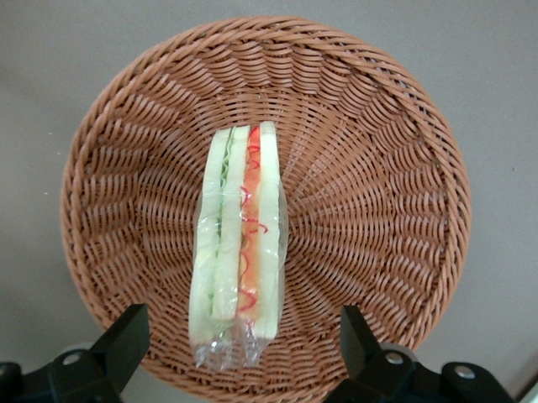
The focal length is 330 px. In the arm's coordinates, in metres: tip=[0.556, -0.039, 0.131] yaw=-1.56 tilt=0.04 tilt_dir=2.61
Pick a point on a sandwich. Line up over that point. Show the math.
Sandwich: at (237, 253)
Going straight down, the gripper lands at: (248, 303)
Gap right in the picture ~ -0.007 m
Gap up in the picture ~ 0.021 m
Picture right, in the arm's axes = (cos(yaw), sin(yaw)) = (cos(-1.56), sin(-1.56)) = (0.011, -1.000)
Picture up, in the arm's axes = (-sin(yaw), cos(yaw)) = (1.000, 0.011)
Move = gap right * picture right + gap up * picture up = -0.007 * (0.011, -1.000) + 0.021 * (1.000, 0.011) = (0.021, 0.007) m
Goal = tip + move = (0.556, -0.039) + (0.021, 0.007) = (0.577, -0.032) m
Distance to move = sqrt(0.021**2 + 0.007**2) = 0.022 m
Lined up already (within 0.02 m)? 0.022 >= 0.02, so no
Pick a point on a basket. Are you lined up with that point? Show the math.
Basket: at (395, 193)
Going straight down, the gripper lands at: (248, 303)
Gap right in the picture ~ 0.113 m
Gap up in the picture ~ 0.040 m
Picture right, in the arm's axes = (cos(yaw), sin(yaw)) = (cos(-1.56), sin(-1.56)) = (0.011, -1.000)
Picture up, in the arm's axes = (-sin(yaw), cos(yaw)) = (1.000, 0.011)
Move = gap right * picture right + gap up * picture up = 0.113 * (0.011, -1.000) + 0.040 * (1.000, 0.011) = (0.041, -0.113) m
Goal = tip + move = (0.556, -0.039) + (0.041, -0.113) = (0.597, -0.152) m
Distance to move = sqrt(0.041**2 + (-0.113)**2) = 0.120 m
Lined up (within 0.02 m)? 0.120 >= 0.02, so no
